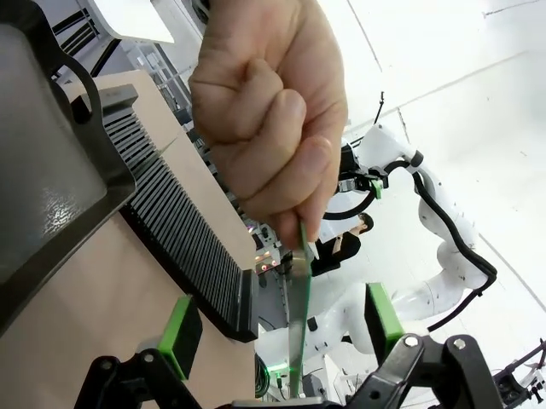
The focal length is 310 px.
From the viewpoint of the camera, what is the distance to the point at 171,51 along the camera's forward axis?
3307mm

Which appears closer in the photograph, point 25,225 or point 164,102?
point 25,225

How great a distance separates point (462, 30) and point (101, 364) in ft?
15.803

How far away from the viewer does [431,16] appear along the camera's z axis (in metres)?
3.154

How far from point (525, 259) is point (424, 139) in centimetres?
239.8

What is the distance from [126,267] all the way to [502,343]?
302.3cm

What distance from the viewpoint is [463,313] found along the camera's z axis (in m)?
2.482

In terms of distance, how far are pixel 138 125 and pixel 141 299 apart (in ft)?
1.031

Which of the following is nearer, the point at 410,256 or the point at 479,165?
the point at 410,256

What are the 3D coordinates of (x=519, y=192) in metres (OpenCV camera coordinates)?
(3.142, -0.205, 3.064)

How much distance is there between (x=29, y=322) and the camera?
7.66 inches

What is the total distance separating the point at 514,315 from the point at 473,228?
2.439 metres

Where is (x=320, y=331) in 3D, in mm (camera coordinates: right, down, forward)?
(130, 338, 805)

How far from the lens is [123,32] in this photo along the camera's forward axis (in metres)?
0.645

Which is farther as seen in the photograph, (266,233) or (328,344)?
(266,233)

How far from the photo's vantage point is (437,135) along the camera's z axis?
13.615 ft

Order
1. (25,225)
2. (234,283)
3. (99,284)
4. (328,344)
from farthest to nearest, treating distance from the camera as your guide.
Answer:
1. (328,344)
2. (234,283)
3. (99,284)
4. (25,225)

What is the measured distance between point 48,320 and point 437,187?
2.553 ft

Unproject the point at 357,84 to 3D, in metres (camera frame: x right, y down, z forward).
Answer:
(1.152, -1.692, 3.875)

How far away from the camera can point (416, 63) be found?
3.579 metres

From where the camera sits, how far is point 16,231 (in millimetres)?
216

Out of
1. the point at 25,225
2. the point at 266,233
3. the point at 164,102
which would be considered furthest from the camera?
the point at 266,233

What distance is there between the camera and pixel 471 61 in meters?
3.439
